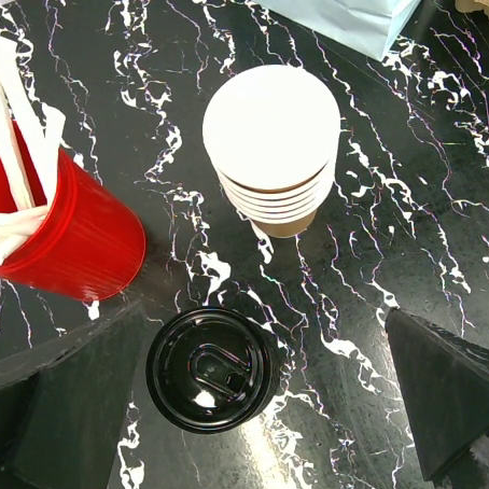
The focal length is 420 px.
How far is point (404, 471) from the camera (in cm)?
35.6
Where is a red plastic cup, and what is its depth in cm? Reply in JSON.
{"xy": [83, 255], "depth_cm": 32.0}
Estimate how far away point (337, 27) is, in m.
0.436
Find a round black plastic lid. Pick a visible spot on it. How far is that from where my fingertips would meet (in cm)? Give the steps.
Where the fingertips would meet: at (267, 317), depth: about 14.9 cm
Round black plastic lid: at (212, 365), depth: about 31.5 cm
Forward = object depth - fingertip depth = 31.5 - 14.9 = 16.6 cm
Right of the fingertips: about -4.3 cm
Down from the fingertips: about 5.8 cm
Total distance = sqrt(forward^2 + right^2 + down^2) = sqrt(16.6^2 + (-4.3)^2 + 5.8^2) = 18.1 cm
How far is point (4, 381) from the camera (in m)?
0.077
